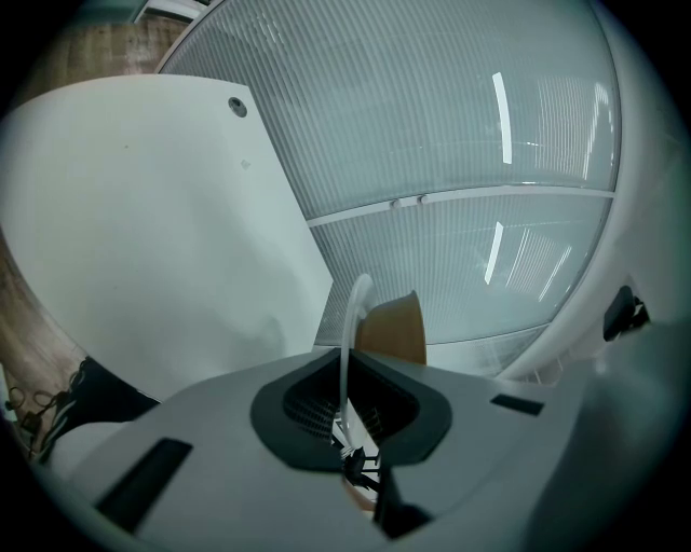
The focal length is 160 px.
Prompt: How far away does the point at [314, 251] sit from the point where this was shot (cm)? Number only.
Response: 62

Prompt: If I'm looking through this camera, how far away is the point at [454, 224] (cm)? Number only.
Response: 57

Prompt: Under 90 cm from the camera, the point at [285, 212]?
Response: yes

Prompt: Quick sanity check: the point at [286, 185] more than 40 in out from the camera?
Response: no

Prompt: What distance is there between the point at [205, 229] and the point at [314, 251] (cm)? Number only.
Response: 40

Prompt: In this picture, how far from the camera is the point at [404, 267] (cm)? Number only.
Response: 75

